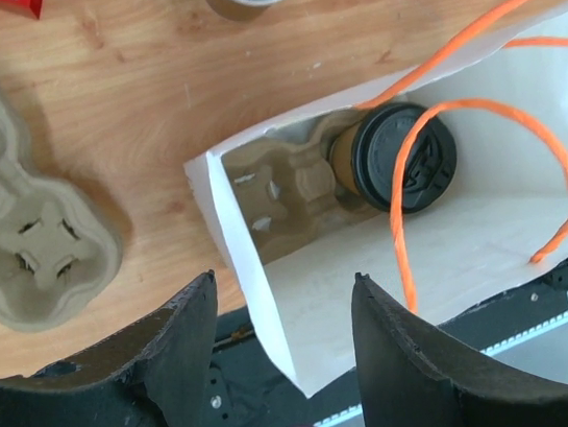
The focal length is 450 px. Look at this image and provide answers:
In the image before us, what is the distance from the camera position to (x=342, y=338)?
0.697 ft

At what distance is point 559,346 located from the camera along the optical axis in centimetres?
56.7

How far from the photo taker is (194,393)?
4.17 inches

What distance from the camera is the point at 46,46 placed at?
392 millimetres

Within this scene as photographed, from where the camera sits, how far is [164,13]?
415 millimetres

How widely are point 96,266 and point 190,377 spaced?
0.28 m

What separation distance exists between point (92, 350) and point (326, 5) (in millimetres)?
444

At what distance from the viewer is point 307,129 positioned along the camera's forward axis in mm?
441

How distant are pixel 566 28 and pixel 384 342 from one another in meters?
0.22

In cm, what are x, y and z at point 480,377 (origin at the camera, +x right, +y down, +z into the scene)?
(3.1, 2.5, 6.9)

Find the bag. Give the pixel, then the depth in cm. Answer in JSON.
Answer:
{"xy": [485, 256], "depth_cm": 25.3}

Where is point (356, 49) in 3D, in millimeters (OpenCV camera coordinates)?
(75, -167, 465)

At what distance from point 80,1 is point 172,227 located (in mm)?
212

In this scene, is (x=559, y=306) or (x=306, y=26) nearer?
(x=306, y=26)

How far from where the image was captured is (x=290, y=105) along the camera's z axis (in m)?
0.45

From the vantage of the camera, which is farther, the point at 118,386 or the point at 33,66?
the point at 33,66

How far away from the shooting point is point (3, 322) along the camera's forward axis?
332mm

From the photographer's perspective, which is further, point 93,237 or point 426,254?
point 93,237
